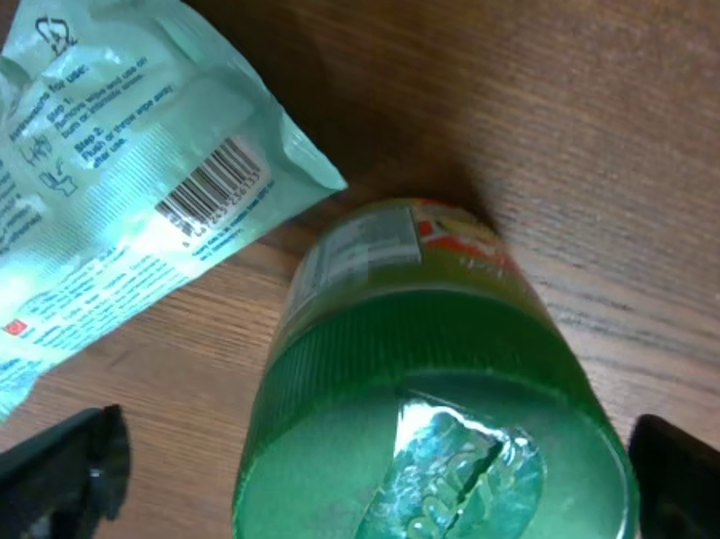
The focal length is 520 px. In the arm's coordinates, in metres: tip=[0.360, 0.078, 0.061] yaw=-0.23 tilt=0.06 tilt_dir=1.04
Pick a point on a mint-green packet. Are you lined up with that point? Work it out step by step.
Mint-green packet: pixel (124, 159)
Where the gripper would land: (362, 443)
Gap right in the picture ≈ -0.051 m
Gap up in the picture ≈ 0.044 m
Picture right, in the arm's axes = (cos(yaw), sin(yaw)) = (cos(-0.23), sin(-0.23)) = (0.974, -0.228)
Picture up, in the arm's axes = (-sin(yaw), cos(yaw)) = (0.228, 0.974)
Move = gap right × picture right + gap up × picture up = -0.051 × (0.974, -0.228) + 0.044 × (0.228, 0.974) = (-0.040, 0.054) m
New position = tip + move = (0.360, 0.078) + (-0.040, 0.054) = (0.320, 0.132) m
Distance to move = √((-0.040)² + 0.054²) = 0.067 m
Lined up (within 0.02 m)? 0.067 ≥ 0.02, so no
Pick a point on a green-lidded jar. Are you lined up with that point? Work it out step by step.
Green-lidded jar: pixel (434, 437)
Where the gripper would land: (362, 443)
Gap right in the picture ≈ 0.010 m
Gap up in the picture ≈ 0.014 m
Picture right, in the arm's axes = (cos(yaw), sin(yaw)) = (cos(-0.23), sin(-0.23)) = (0.974, -0.228)
Picture up, in the arm's axes = (-sin(yaw), cos(yaw)) = (0.228, 0.974)
Move = gap right × picture right + gap up × picture up = 0.010 × (0.974, -0.228) + 0.014 × (0.228, 0.974) = (0.013, 0.011) m
New position = tip + move = (0.360, 0.078) + (0.013, 0.011) = (0.373, 0.089) m
Distance to move = √(0.013² + 0.011²) = 0.017 m
Lined up (within 0.02 m)? 0.017 < 0.02, so yes
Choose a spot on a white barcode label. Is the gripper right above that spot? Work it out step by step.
White barcode label: pixel (224, 183)
Where the gripper would land: (362, 443)
Gap right in the picture ≈ -0.031 m
Gap up in the picture ≈ 0.038 m
Picture right, in the arm's axes = (cos(yaw), sin(yaw)) = (cos(-0.23), sin(-0.23)) = (0.974, -0.228)
Picture up, in the arm's axes = (-sin(yaw), cos(yaw)) = (0.228, 0.974)
Move = gap right × picture right + gap up × picture up = -0.031 × (0.974, -0.228) + 0.038 × (0.228, 0.974) = (-0.022, 0.044) m
New position = tip + move = (0.360, 0.078) + (-0.022, 0.044) = (0.338, 0.122) m
Distance to move = √((-0.022)² + 0.044²) = 0.049 m
Lined up (within 0.02 m)? 0.049 ≥ 0.02, so no
